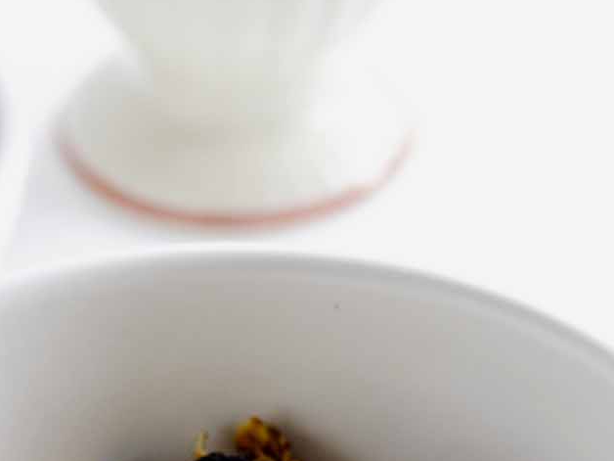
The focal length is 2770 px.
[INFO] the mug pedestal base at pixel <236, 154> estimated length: 68 mm.
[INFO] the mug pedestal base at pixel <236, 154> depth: 552 mm.
